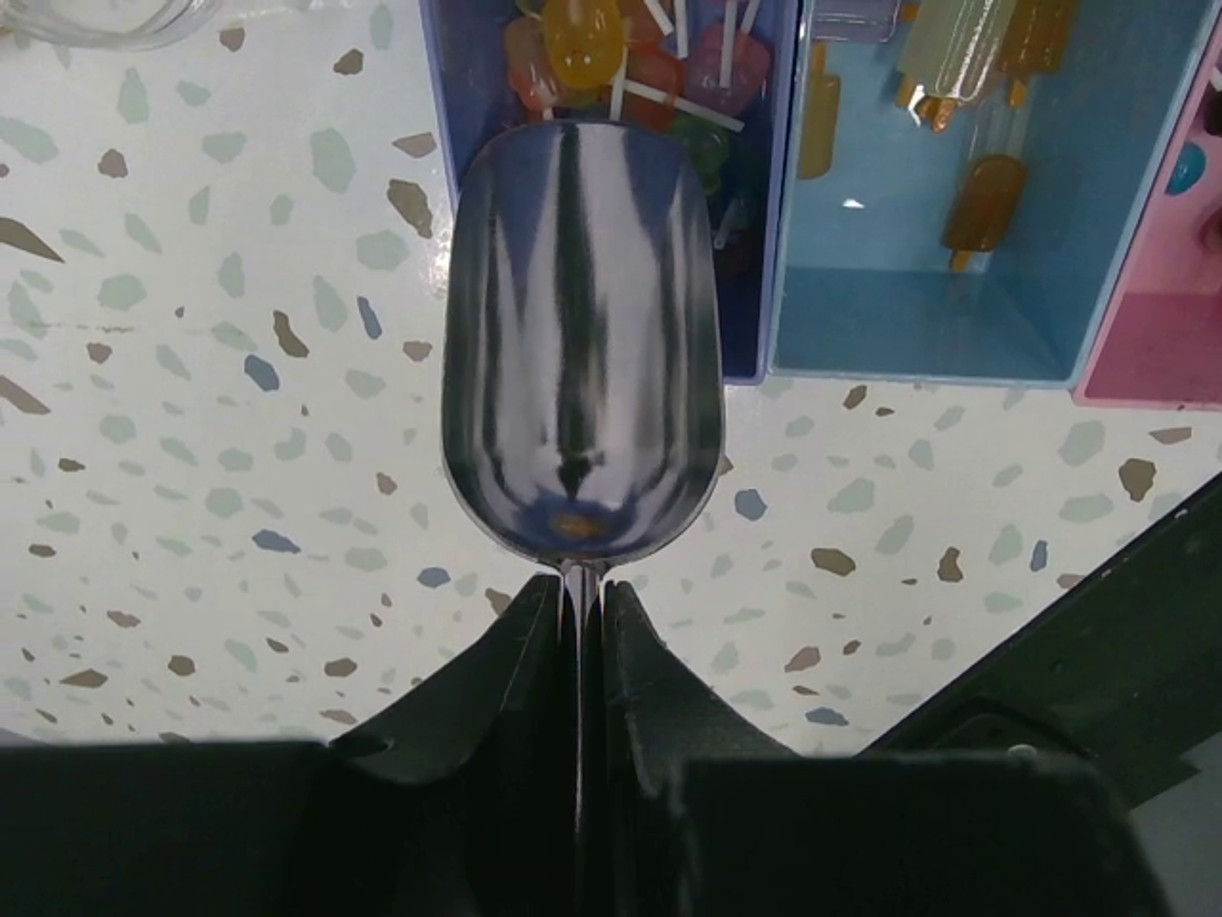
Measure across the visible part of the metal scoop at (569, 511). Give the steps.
Real span ≈ 4.5 cm
Edges: (468, 511), (697, 511)
Apparent span = 697 − 468 = 229 px
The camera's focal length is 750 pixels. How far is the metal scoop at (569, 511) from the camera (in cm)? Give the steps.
Distance from the camera = focal length × real span / apparent span = 750 × 4.5 / 229 = 14.7 cm
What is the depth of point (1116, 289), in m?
0.163
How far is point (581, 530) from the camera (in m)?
0.141
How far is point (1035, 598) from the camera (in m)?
0.310
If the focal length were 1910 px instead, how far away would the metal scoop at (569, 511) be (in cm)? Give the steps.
Distance from the camera = focal length × real span / apparent span = 1910 × 4.5 / 229 = 37.5 cm
